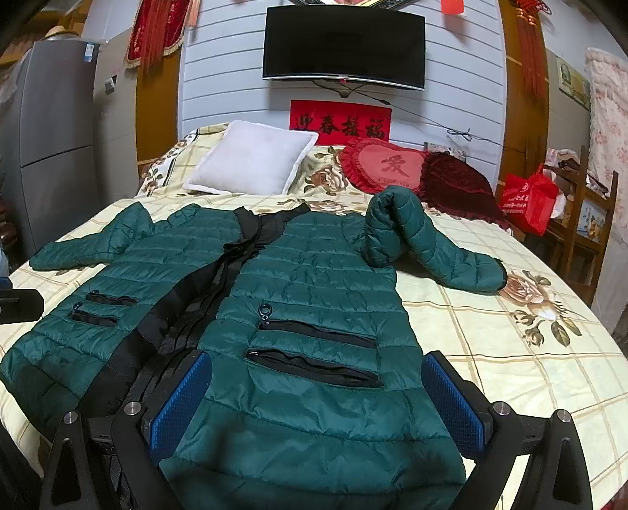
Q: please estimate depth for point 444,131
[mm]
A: 1065mm, roughly.
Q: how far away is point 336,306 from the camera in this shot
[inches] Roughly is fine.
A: That's 10in.
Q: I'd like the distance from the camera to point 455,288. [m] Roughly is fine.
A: 0.35m from the camera.
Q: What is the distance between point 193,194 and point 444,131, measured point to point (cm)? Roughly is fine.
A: I get 118cm.
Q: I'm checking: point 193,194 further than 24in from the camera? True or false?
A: True
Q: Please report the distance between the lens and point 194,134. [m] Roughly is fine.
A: The camera is 1.08m from point 194,134.
